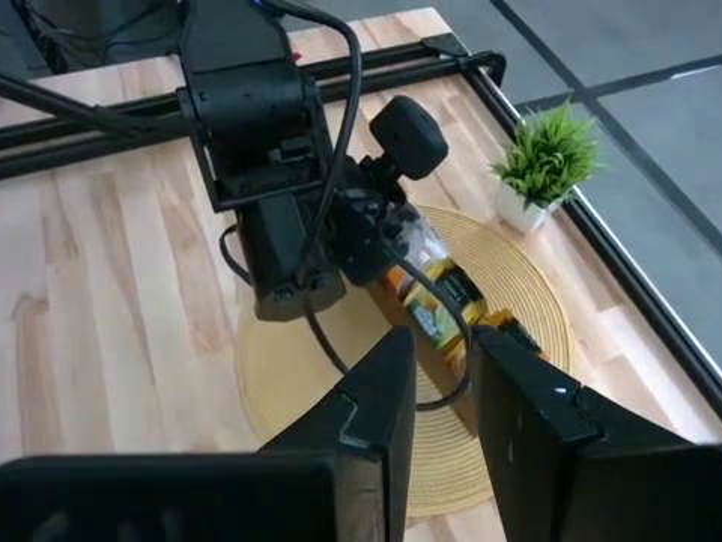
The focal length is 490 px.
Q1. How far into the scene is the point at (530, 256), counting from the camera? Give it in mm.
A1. 602 mm

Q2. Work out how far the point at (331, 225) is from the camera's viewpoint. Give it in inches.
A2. 15.6 in

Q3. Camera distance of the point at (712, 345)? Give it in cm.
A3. 144.4 cm

